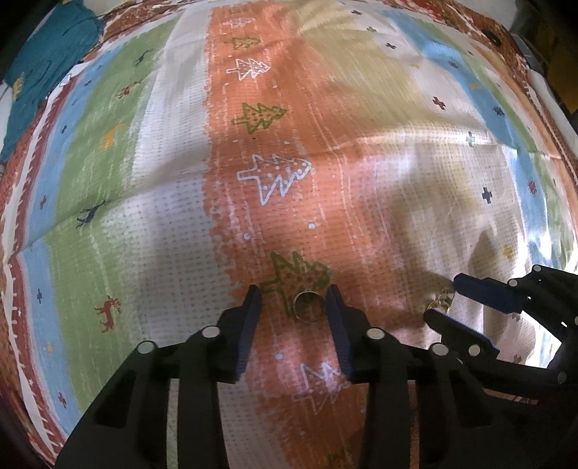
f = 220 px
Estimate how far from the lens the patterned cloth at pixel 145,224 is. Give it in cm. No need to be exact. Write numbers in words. Twelve centimetres.
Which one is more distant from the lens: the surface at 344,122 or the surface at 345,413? The surface at 344,122.
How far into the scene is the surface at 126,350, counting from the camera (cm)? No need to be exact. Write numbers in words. Ten centimetres.
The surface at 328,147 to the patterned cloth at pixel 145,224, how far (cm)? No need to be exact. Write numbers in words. Thirteen centimetres.
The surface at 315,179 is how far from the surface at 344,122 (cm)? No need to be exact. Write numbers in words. Six centimetres.
